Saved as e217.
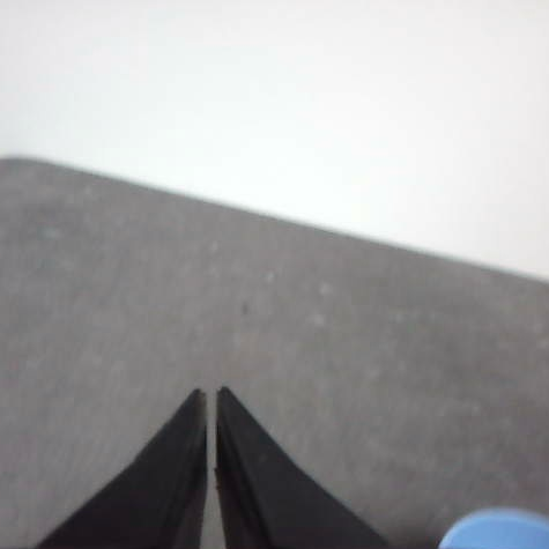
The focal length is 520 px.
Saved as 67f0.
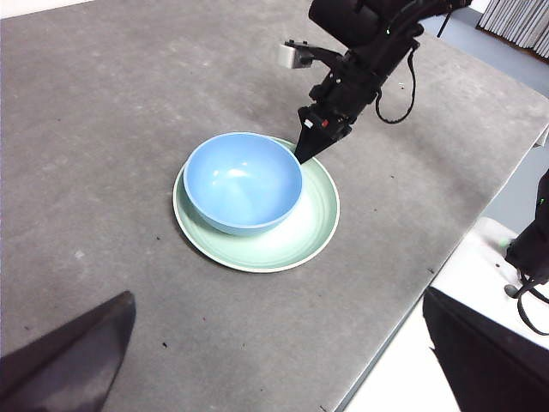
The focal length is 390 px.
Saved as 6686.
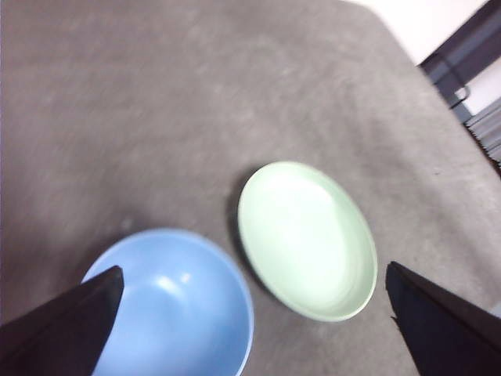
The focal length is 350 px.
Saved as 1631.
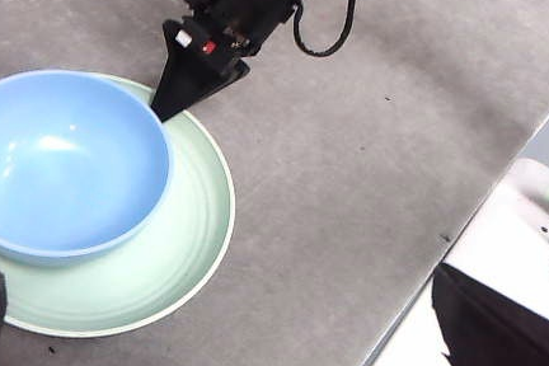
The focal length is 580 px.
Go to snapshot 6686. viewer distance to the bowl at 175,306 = 0.323 m
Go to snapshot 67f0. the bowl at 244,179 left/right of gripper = left
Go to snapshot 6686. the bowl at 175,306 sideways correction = 0.074 m left
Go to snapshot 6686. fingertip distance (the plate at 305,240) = 0.325 m
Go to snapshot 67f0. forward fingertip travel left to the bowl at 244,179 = 0.386 m
